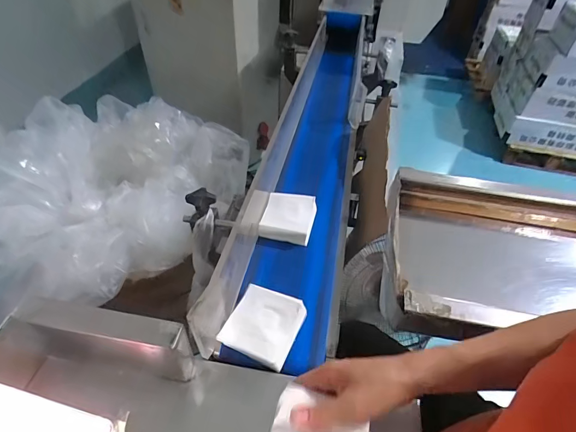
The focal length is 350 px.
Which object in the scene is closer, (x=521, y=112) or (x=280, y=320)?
(x=280, y=320)

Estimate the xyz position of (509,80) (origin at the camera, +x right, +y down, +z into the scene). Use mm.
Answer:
(1463, -893, 2329)

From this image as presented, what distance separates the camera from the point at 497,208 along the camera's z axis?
24.41 inches

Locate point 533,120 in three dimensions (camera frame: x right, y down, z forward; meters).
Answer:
(1.487, -0.579, 2.141)

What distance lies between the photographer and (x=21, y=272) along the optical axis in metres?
0.741

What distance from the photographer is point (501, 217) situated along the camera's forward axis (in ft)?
2.061

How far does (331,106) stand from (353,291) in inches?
27.36

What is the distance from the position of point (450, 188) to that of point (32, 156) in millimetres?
945

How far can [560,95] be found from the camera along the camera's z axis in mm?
1985

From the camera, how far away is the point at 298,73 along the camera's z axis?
1.226 metres

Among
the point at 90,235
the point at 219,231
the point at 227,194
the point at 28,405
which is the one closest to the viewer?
the point at 28,405

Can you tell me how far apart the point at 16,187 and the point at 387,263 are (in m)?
0.826

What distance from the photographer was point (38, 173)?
81.7 cm

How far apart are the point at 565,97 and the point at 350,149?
188.4 cm

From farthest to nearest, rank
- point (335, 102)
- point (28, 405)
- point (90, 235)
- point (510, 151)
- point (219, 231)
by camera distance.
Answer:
1. point (510, 151)
2. point (335, 102)
3. point (90, 235)
4. point (219, 231)
5. point (28, 405)

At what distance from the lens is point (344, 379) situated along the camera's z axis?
14.20 inches

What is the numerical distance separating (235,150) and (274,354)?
0.754 meters

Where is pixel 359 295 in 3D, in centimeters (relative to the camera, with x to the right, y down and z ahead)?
(26.8, 29.7, 131.8)

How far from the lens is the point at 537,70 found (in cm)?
204.1

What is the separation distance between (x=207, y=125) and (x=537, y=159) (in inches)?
88.58

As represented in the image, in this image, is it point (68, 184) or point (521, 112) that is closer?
point (68, 184)

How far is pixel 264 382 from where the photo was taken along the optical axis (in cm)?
46.7

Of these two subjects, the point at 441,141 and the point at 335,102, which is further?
the point at 441,141
